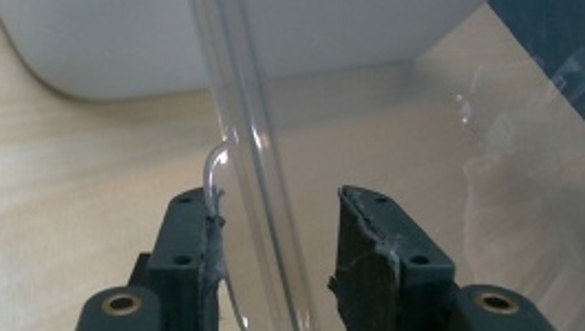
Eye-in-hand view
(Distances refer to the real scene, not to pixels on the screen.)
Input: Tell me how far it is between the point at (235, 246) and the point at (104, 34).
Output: roughly 9.3 cm
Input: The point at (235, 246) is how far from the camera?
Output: roughly 10.1 cm
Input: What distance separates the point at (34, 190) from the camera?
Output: roughly 15.2 cm
